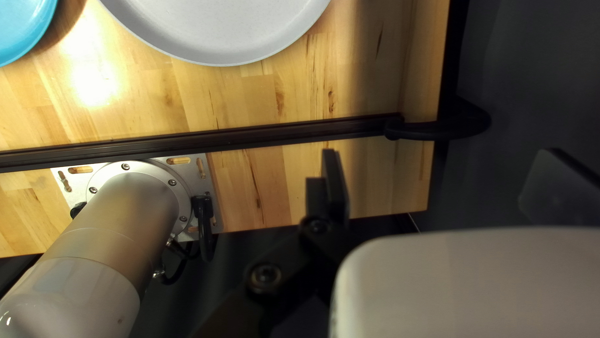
- Is point (554, 173) farther from the camera than point (173, 292), or is it the other way around?
(A) point (554, 173) (B) point (173, 292)
- B
- Where along the depth axis is point (312, 160), counting from the camera?
(A) 14 centimetres (B) 8 centimetres (C) 41 centimetres (D) 24 centimetres
- C
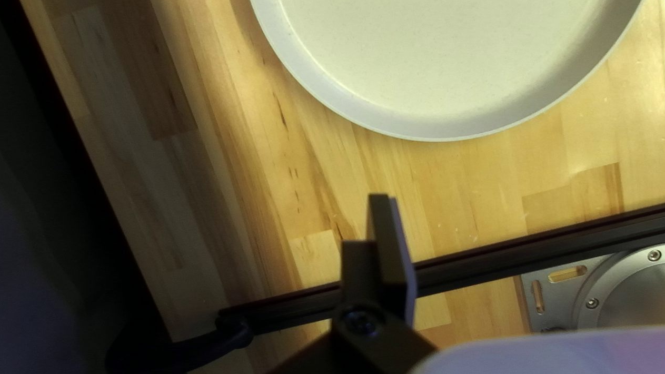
- Where along the depth axis is point (348, 215), counting from the camera?
(A) 78 centimetres (B) 41 centimetres
- B
